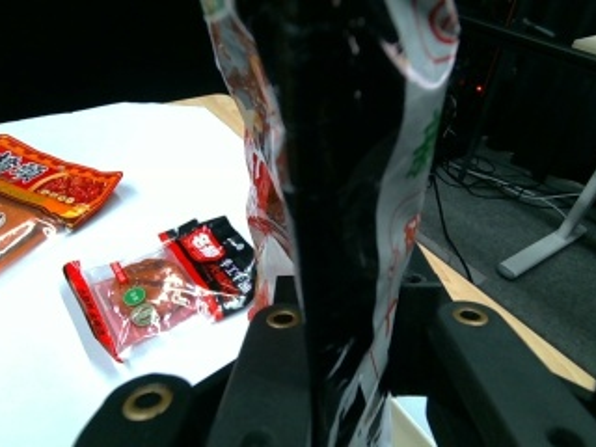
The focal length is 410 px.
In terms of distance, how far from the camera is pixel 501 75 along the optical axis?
4.305ft

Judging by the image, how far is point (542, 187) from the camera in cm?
181.7

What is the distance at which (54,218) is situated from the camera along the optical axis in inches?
16.21

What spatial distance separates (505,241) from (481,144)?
0.768 m

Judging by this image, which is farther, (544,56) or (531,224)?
(531,224)

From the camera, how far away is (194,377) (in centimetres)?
30.6

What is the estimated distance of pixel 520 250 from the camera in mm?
1477

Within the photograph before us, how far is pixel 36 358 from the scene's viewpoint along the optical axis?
30.9 cm

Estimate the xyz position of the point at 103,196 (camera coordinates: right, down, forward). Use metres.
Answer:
(-0.210, -0.029, 0.446)

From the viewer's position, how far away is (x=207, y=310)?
34.5 cm

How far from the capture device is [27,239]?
0.389 metres

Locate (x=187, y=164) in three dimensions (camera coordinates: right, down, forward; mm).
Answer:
(-142, -76, 530)

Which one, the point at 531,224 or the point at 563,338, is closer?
the point at 563,338

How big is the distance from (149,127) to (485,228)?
54.02 inches

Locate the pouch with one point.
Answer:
(341,140)

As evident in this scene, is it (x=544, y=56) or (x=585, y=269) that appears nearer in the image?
(x=544, y=56)

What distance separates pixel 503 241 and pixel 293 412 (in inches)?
65.42

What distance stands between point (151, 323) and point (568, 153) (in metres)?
2.026
